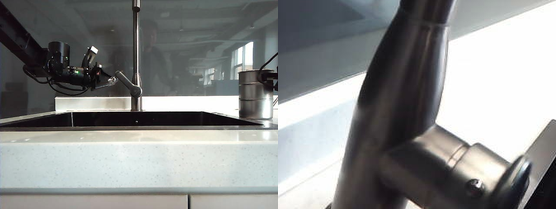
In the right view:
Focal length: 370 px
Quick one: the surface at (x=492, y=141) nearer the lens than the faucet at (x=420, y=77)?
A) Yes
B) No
B) No
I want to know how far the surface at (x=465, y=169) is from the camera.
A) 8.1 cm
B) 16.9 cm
B) 16.9 cm
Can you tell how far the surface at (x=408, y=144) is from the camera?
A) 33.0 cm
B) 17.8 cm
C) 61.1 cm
B) 17.8 cm
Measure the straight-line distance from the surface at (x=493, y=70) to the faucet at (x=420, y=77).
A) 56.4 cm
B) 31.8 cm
B) 31.8 cm
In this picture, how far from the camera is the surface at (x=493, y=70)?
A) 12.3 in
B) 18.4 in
B) 18.4 in
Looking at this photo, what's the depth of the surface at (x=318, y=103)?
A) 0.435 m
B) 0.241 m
B) 0.241 m
